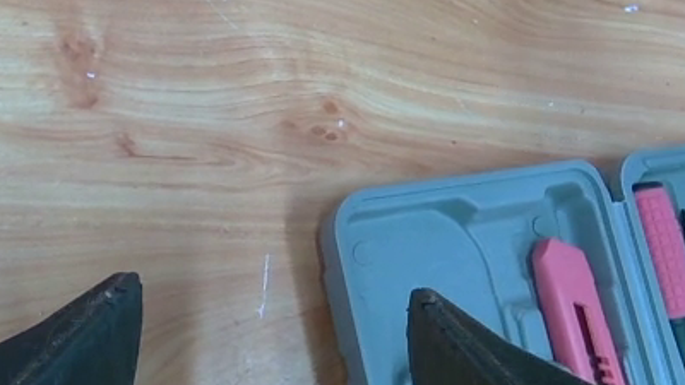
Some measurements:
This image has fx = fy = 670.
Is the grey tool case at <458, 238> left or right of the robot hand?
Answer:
right
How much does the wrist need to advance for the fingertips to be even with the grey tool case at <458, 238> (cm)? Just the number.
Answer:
7.6
